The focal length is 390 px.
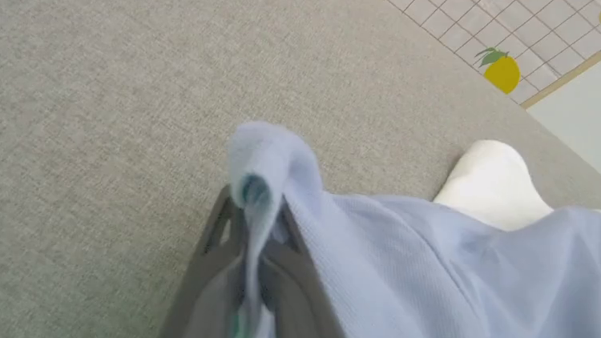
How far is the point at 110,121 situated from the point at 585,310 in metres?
0.250

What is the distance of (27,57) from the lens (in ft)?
0.498

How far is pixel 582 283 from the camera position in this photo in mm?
225

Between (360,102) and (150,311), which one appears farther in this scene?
(360,102)

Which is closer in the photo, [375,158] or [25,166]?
[25,166]

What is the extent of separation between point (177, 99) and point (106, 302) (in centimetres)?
9.6

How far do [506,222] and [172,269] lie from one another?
20.5cm

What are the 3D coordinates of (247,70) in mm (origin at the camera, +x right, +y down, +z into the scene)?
(-30, -55, 214)

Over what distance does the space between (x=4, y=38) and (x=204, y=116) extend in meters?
0.094

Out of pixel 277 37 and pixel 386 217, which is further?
pixel 277 37

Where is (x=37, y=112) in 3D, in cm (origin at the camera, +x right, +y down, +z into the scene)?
(-10.6, -2.3, 14.3)

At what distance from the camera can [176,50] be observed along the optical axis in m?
0.195

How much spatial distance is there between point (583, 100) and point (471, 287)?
0.957 meters

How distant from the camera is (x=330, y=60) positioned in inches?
10.25

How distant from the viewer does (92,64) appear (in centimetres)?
16.6

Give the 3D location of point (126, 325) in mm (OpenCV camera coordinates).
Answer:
(-60, 54, 127)

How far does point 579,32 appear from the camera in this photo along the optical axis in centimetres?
81.7

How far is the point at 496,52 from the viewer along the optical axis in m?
0.880

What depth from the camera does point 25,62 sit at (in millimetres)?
150

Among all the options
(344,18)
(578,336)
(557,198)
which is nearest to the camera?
(578,336)

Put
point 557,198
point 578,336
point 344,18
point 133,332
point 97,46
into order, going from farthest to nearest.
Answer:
point 557,198 > point 344,18 > point 578,336 > point 97,46 > point 133,332

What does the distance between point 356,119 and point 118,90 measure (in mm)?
137

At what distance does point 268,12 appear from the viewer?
0.254 meters
